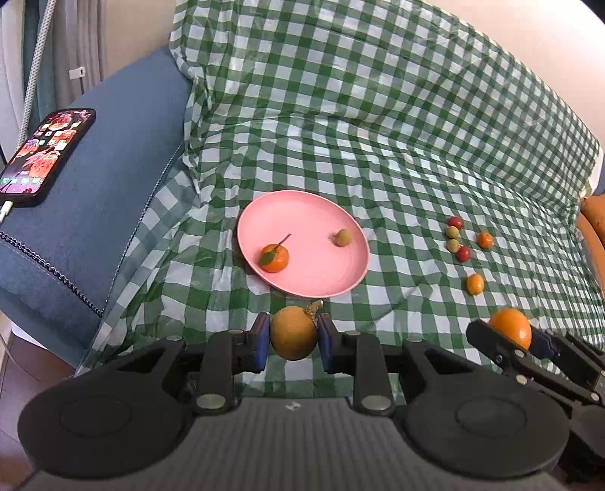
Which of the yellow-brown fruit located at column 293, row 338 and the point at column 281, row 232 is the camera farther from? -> point at column 281, row 232
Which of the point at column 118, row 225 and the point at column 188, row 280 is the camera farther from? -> point at column 188, row 280
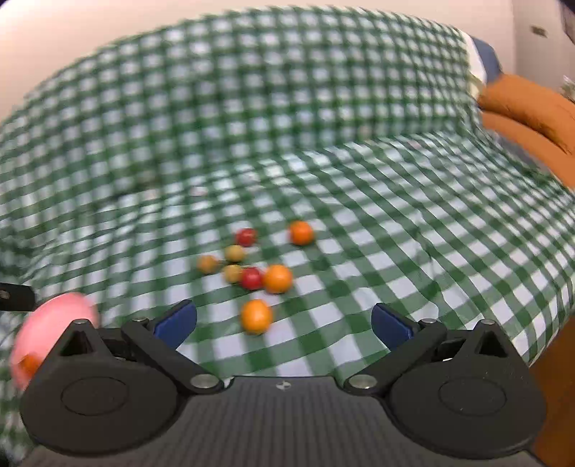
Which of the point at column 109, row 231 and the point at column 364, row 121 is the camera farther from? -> point at column 364, row 121
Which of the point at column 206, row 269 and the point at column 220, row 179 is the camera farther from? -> point at column 220, row 179
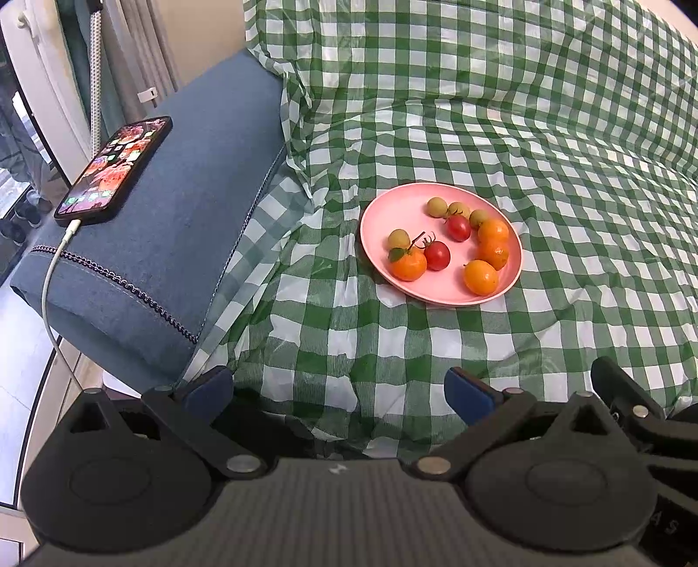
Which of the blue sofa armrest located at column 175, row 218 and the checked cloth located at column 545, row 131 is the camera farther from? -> checked cloth
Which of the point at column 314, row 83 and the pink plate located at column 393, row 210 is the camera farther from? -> point at column 314, row 83
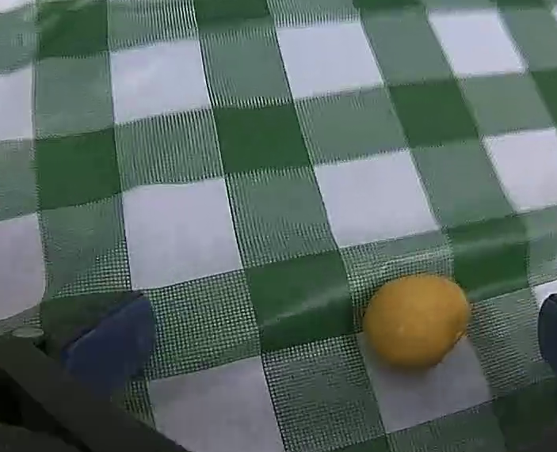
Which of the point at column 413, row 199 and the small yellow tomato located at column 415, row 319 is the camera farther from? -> point at column 413, row 199
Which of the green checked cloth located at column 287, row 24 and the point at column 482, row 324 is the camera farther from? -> green checked cloth located at column 287, row 24
